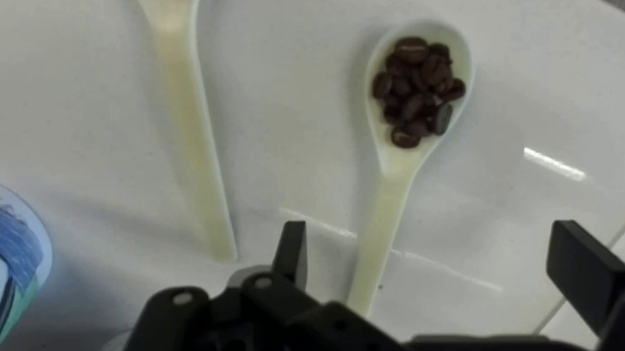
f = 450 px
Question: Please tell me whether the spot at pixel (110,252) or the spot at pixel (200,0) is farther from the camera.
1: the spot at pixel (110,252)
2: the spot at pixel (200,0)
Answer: 1

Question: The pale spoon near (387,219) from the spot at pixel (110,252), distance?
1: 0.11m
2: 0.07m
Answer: 1

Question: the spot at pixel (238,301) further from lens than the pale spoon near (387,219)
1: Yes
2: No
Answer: 2

